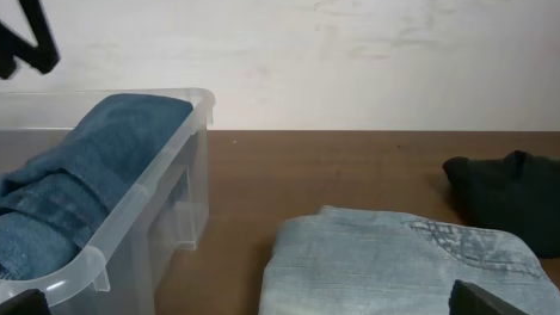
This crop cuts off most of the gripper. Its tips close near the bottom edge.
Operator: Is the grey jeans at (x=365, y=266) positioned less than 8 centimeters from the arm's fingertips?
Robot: no
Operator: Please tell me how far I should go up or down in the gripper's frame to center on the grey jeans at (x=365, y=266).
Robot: down by 10.6 centimeters
